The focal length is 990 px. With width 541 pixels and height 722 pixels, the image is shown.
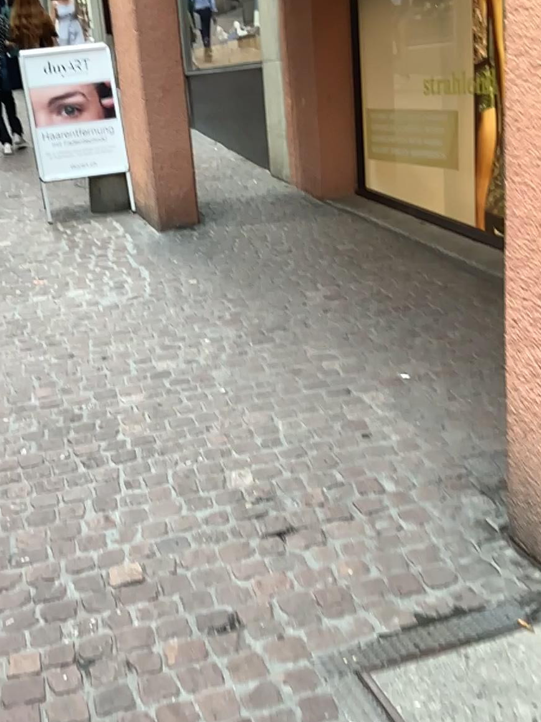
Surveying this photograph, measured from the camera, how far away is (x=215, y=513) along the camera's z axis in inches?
121

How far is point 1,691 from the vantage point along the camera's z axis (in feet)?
7.72

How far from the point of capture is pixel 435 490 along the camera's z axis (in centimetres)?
311

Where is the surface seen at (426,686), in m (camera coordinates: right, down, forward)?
(0.36, 0.75, 2.28)

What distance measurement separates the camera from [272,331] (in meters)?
4.50

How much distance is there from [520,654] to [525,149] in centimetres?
121

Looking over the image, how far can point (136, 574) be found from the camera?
2.79m

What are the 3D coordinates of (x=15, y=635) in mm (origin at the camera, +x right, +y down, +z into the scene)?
(-662, 711, 2559)

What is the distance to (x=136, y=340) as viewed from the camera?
4516mm

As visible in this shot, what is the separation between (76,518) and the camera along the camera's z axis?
3110mm

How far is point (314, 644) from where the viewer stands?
2.45m

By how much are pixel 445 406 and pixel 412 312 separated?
1026 mm

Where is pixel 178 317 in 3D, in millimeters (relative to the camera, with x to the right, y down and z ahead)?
(-440, -209, 4767)

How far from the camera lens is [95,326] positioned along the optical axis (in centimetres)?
473
